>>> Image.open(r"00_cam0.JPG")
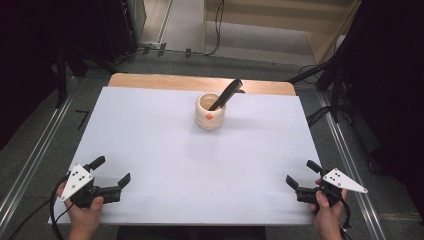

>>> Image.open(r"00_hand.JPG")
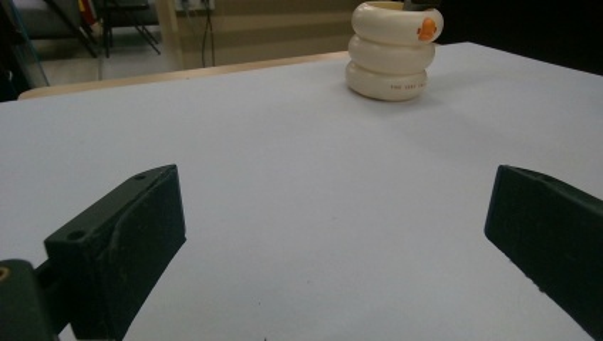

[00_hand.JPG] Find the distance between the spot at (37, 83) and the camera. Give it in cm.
126 centimetres.
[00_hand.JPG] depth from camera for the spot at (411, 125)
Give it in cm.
32 centimetres.
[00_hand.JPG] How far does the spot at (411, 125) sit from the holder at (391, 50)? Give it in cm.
9 centimetres.
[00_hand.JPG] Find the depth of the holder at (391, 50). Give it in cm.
34 centimetres.
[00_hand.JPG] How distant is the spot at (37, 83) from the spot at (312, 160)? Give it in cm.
153 centimetres.
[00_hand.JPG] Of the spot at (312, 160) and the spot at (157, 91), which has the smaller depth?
The spot at (312, 160).
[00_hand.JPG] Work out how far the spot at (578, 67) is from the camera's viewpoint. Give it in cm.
64 centimetres.
